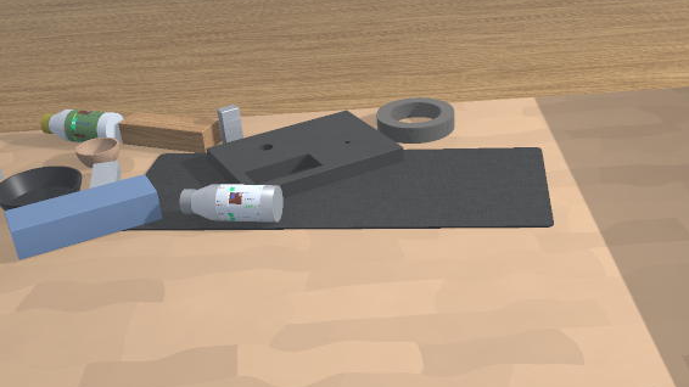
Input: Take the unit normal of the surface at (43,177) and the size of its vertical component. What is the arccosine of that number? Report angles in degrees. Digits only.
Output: 68
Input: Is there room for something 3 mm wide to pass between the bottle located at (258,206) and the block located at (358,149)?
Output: yep
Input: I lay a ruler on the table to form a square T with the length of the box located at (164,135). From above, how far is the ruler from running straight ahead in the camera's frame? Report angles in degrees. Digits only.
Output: 23
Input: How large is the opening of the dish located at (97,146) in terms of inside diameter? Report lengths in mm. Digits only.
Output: 53
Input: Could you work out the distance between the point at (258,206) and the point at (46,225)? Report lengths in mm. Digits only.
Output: 240
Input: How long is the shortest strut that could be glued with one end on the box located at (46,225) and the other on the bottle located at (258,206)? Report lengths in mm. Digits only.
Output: 30
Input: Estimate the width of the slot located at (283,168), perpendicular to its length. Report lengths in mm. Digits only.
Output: 44
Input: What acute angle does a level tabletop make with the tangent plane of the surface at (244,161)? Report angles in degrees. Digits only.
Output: 0
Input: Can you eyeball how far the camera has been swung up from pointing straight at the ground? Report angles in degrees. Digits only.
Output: 62
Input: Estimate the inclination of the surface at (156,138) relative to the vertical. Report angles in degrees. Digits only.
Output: 0
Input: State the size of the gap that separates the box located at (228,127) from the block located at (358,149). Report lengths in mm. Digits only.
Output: 35
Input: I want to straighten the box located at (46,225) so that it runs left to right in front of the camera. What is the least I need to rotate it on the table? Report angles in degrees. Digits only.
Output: 26
